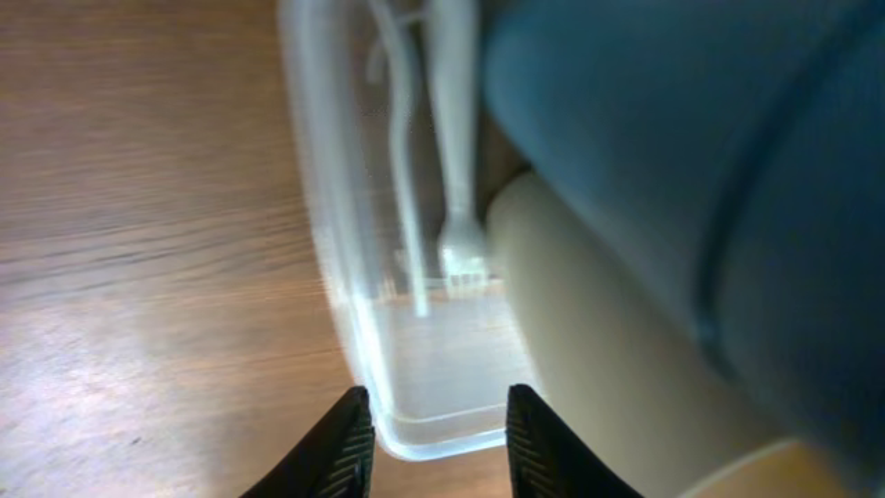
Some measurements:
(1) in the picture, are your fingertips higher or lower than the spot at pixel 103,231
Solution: lower
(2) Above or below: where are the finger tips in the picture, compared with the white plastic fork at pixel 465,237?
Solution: below
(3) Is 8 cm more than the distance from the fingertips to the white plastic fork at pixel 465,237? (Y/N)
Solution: N
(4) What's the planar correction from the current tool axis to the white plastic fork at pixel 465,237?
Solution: 1.2 cm right, 3.1 cm down
